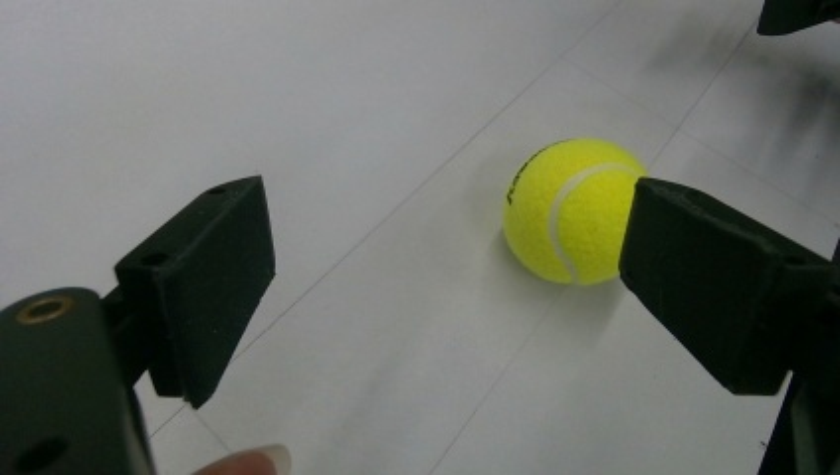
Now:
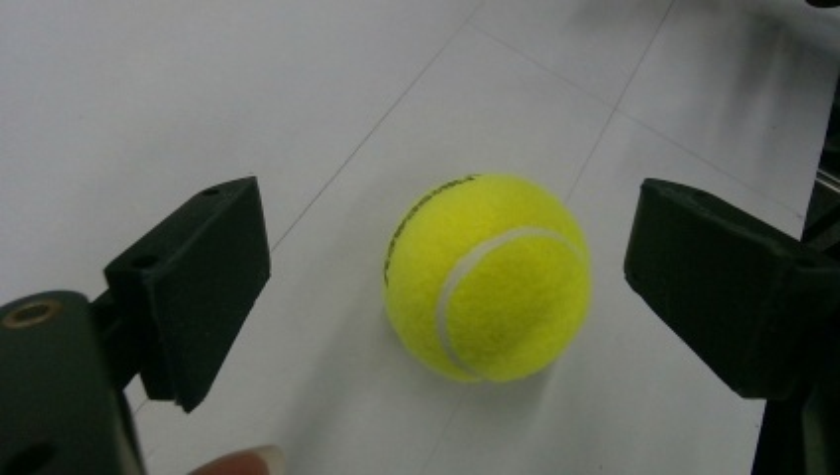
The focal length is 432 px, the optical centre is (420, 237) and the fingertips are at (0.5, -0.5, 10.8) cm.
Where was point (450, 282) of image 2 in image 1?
[563, 191]
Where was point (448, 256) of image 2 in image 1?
[563, 175]
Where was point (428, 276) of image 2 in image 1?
[547, 188]
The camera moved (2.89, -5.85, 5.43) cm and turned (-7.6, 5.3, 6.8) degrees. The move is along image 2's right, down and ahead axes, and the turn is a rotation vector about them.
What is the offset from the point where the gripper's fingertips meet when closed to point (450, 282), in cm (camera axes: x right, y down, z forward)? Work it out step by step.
Same point in image 1: (563, 191)
Lens distortion: small
Without the rotation = (563, 191) rotated by (7.6, -5.3, -6.8) degrees = (513, 119)
Disparity in y = 119 - 282 = -163 px
Pixels from centre = 119 - 237 = -118 px
Depth = (focal length * move down - pixels from centre * move ahead) / disparity = (432 * (-5.85) - (-118) * 5.43) / (-163) = (-2527.2 - (-640.74)) / (-163) = -1886.46 / (-163) = 11.6 cm
Right of the camera = (x - centre x) * depth / focal length = (450 - 420) * 11.6 / 432 = 0.8 cm
Down from the camera = (y - centre y) * depth / focal length = (282 - 237) * 11.6 / 432 = 1.2 cm
Offset = (right, down, depth) - fingertips = (0.8, 1.2, 11.6) - (0.5, -0.5, 10.8) = (0.3, 1.7, 0.8) cm
Between the fingers? no
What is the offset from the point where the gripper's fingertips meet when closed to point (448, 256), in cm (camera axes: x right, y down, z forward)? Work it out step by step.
Same point in image 1: (563, 175)
Lens distortion: small
Without the rotation = (563, 175) rotated by (7.6, -5.3, -6.8) degrees = (512, 103)
Disparity in y = 103 - 256 = -153 px
Pixels from centre = 103 - 237 = -134 px
Depth = (focal length * move down - pixels from centre * move ahead) / disparity = (432 * (-5.85) - (-134) * 5.43) / (-153) = (-2527.2 - (-727.62)) / (-153) = -1799.58 / (-153) = 11.8 cm
Right of the camera = (x - centre x) * depth / focal length = (448 - 420) * 11.8 / 432 = 0.8 cm
Down from the camera = (y - centre y) * depth / focal length = (256 - 237) * 11.8 / 432 = 0.5 cm
Offset = (right, down, depth) - fingertips = (0.8, 0.5, 11.8) - (0.5, -0.5, 10.8) = (0.3, 1.0, 1.0) cm
Between the fingers? maybe
